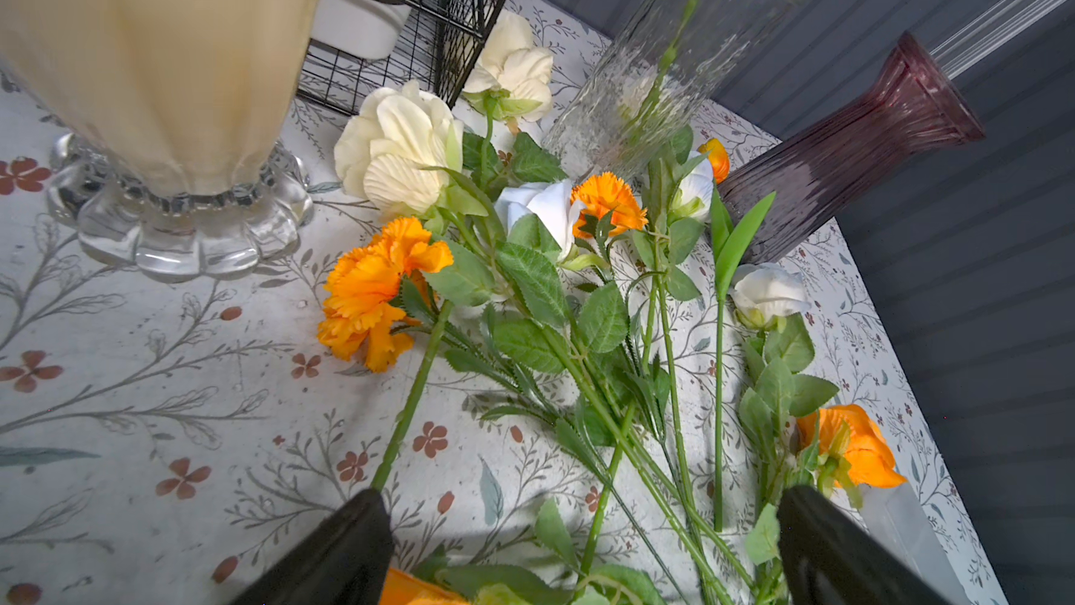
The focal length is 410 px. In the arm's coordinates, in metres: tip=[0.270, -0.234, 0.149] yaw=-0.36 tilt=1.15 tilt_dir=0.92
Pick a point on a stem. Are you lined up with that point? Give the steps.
Stem: at (445, 308)
Going straight down, the gripper lands at: (425, 538)
Error right in the picture ≈ -0.017 m, ignoring height (the point only appears right of the landing spot because of the viewpoint)
Error up in the picture ≈ 0.096 m
Picture right, in the arm's axes = (cos(yaw), sin(yaw)) = (cos(-0.36), sin(-0.36)) = (0.936, -0.352)
Picture up, in the arm's axes = (-sin(yaw), cos(yaw)) = (0.352, 0.936)
Move = error right × picture right + error up × picture up = -0.017 × (0.936, -0.352) + 0.096 × (0.352, 0.936) = (0.018, 0.096) m
Goal = tip + move = (0.270, -0.234) + (0.018, 0.096) = (0.288, -0.138) m
Distance to move = √(0.018² + 0.096²) = 0.098 m
Lined up (within 0.02 m)? 0.098 ≥ 0.02, so no
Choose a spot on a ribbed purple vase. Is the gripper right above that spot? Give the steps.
Ribbed purple vase: at (910, 116)
Going straight down, the gripper lands at: (425, 538)
Error right in the picture ≈ 0.254 m
Error up in the picture ≈ 0.255 m
Picture right, in the arm's axes = (cos(yaw), sin(yaw)) = (cos(-0.36), sin(-0.36)) = (0.936, -0.352)
Picture up, in the arm's axes = (-sin(yaw), cos(yaw)) = (0.352, 0.936)
Move = error right × picture right + error up × picture up = 0.254 × (0.936, -0.352) + 0.255 × (0.352, 0.936) = (0.328, 0.149) m
Goal = tip + move = (0.270, -0.234) + (0.328, 0.149) = (0.598, -0.085) m
Distance to move = √(0.328² + 0.149²) = 0.360 m
Lined up (within 0.02 m)? 0.360 ≥ 0.02, so no
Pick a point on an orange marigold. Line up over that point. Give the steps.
Orange marigold: at (369, 272)
Going straight down, the gripper lands at: (425, 538)
Error right in the picture ≈ -0.057 m
Error up in the picture ≈ 0.092 m
Picture right, in the arm's axes = (cos(yaw), sin(yaw)) = (cos(-0.36), sin(-0.36)) = (0.936, -0.352)
Picture up, in the arm's axes = (-sin(yaw), cos(yaw)) = (0.352, 0.936)
Move = error right × picture right + error up × picture up = -0.057 × (0.936, -0.352) + 0.092 × (0.352, 0.936) = (-0.021, 0.106) m
Goal = tip + move = (0.270, -0.234) + (-0.021, 0.106) = (0.249, -0.128) m
Distance to move = √((-0.021)² + 0.106²) = 0.108 m
Lined up to begin with (within 0.02 m)? 0.108 ≥ 0.02, so no
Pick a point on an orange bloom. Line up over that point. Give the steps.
Orange bloom: at (603, 192)
Going straight down, the gripper lands at: (425, 538)
Error right in the picture ≈ 0.074 m
Error up in the picture ≈ 0.209 m
Picture right, in the arm's axes = (cos(yaw), sin(yaw)) = (cos(-0.36), sin(-0.36)) = (0.936, -0.352)
Picture up, in the arm's axes = (-sin(yaw), cos(yaw)) = (0.352, 0.936)
Move = error right × picture right + error up × picture up = 0.074 × (0.936, -0.352) + 0.209 × (0.352, 0.936) = (0.143, 0.170) m
Goal = tip + move = (0.270, -0.234) + (0.143, 0.170) = (0.413, -0.064) m
Distance to move = √(0.143² + 0.170²) = 0.222 m
Lined up to begin with (within 0.02 m)? 0.222 ≥ 0.02, so no
